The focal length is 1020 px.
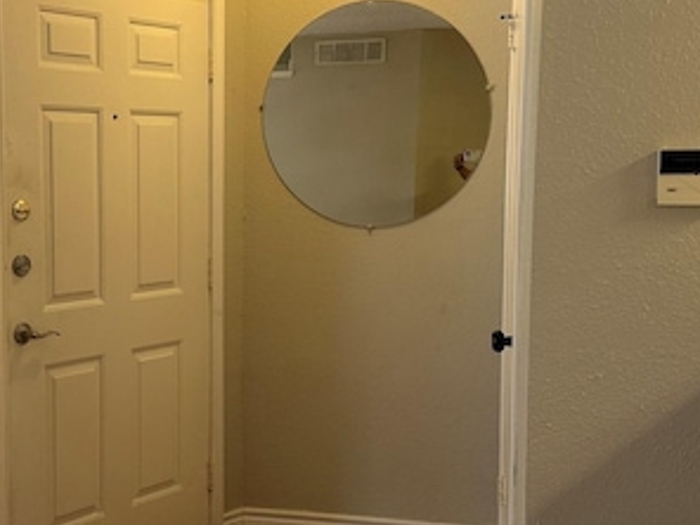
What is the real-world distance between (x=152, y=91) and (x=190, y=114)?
167mm

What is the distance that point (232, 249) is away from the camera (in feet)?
10.9

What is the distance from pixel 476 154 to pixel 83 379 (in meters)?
1.37

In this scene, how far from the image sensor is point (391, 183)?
3.26m

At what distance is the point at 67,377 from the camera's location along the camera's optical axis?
112 inches

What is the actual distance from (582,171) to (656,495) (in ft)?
2.16

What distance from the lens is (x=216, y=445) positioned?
3.31 meters

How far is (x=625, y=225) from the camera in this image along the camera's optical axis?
6.75 ft

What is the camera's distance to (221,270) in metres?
3.26

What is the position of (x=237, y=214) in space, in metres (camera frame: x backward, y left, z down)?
(-3.33, 0.37, -0.16)

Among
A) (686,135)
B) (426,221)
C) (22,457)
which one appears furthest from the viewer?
(426,221)

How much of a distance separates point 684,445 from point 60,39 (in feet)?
6.03

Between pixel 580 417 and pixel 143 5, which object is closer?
pixel 580 417

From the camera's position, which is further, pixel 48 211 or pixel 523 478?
pixel 48 211

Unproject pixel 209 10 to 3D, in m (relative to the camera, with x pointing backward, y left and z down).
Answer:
(-3.14, 0.44, -0.78)

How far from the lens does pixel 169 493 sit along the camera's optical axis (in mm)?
3174

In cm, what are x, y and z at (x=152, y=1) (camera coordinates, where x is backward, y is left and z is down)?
(-295, 58, -77)

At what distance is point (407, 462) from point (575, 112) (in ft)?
5.40

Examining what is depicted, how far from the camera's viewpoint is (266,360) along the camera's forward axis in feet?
11.1

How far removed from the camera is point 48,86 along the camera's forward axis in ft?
8.83

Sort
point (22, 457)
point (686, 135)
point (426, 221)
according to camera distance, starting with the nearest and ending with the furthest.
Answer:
point (686, 135) < point (22, 457) < point (426, 221)

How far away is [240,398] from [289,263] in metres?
0.49

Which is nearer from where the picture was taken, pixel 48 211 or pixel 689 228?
pixel 689 228
